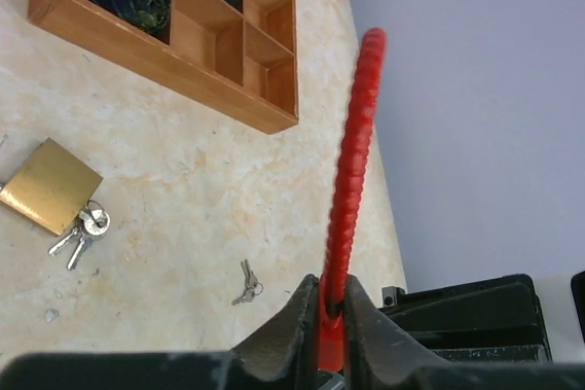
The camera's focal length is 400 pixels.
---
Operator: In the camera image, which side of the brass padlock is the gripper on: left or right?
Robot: right
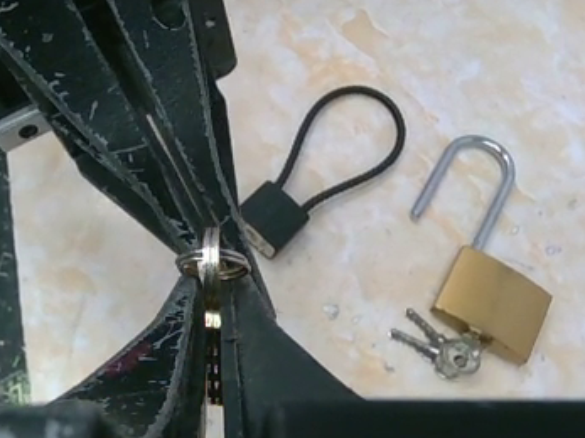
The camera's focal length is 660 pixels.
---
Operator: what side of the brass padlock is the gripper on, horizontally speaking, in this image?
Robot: left
